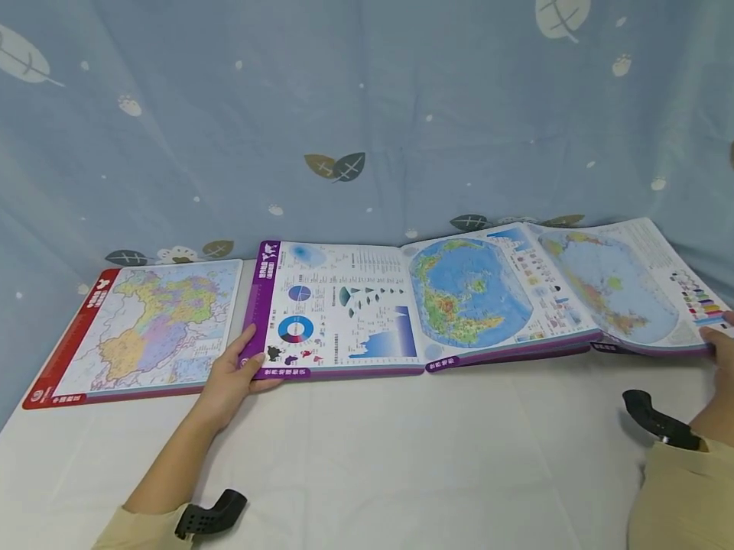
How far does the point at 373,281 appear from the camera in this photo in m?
0.598

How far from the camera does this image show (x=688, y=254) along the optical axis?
0.557 metres

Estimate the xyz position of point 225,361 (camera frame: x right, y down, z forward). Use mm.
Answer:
(-177, 120, 441)

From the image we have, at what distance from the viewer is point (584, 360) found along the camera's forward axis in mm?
486

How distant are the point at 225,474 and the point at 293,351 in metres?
0.174

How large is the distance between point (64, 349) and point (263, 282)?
0.311 m

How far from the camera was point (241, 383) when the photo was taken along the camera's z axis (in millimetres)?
433

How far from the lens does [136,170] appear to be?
1.650 ft

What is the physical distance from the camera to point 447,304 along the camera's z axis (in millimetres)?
537

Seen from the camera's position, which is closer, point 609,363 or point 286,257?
point 609,363

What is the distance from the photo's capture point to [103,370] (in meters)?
0.498

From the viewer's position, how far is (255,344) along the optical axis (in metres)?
0.490

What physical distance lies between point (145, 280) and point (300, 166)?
0.367m

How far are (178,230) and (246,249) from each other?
0.115 m

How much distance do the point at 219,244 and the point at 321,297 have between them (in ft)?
0.757

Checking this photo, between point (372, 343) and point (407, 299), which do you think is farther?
point (407, 299)

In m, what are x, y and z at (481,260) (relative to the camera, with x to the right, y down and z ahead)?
(0.190, -0.026, 0.589)

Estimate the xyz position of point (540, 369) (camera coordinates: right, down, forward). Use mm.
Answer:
(237, 143, 486)

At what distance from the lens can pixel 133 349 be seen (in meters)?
0.521

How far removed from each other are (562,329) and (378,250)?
33.2 centimetres

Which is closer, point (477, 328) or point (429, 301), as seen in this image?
point (477, 328)
